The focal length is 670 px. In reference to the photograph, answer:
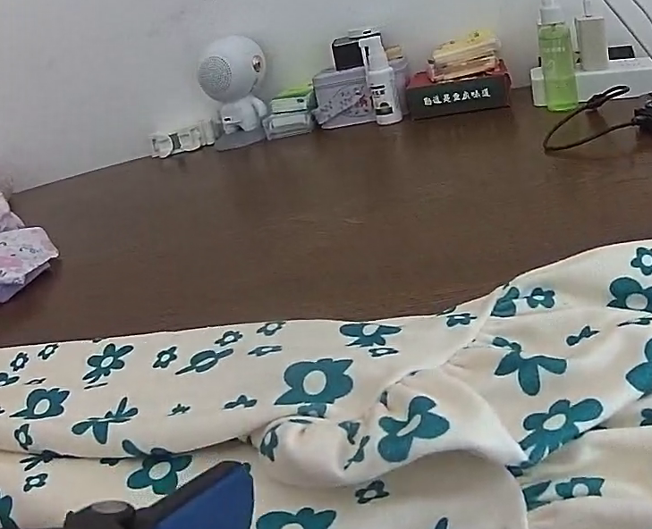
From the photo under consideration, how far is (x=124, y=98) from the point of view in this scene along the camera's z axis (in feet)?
2.913

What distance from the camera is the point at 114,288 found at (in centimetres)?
48.1

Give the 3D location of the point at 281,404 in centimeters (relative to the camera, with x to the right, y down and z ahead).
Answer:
(-1.8, 5.3, 25.2)

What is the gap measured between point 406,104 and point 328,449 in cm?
55.9

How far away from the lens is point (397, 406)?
0.703 ft

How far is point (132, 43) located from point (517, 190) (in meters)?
0.619

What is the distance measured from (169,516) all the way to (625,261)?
8.85 inches

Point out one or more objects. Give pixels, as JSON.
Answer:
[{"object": "power strip", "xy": [646, 76]}]

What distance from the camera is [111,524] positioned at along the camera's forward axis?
0.283ft

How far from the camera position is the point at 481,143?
574 millimetres

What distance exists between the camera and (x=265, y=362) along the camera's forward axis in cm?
27.8

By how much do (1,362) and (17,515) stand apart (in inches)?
5.80

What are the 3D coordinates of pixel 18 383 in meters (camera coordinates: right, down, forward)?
(-0.172, 0.061, 0.338)

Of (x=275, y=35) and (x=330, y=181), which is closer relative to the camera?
(x=330, y=181)

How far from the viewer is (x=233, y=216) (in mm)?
553

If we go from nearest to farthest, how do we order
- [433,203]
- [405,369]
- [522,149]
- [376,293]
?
[405,369] < [376,293] < [433,203] < [522,149]

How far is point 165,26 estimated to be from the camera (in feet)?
2.720

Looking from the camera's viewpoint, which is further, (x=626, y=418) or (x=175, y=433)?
(x=175, y=433)
